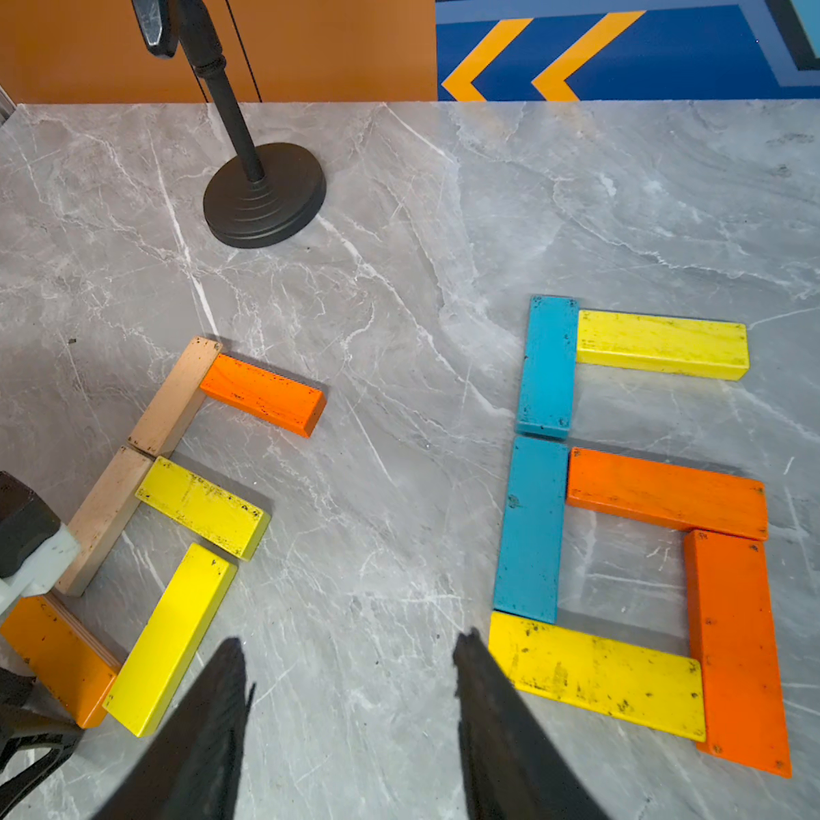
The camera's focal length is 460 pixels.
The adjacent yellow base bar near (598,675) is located 18 centimetres from the end effector's fingertips.
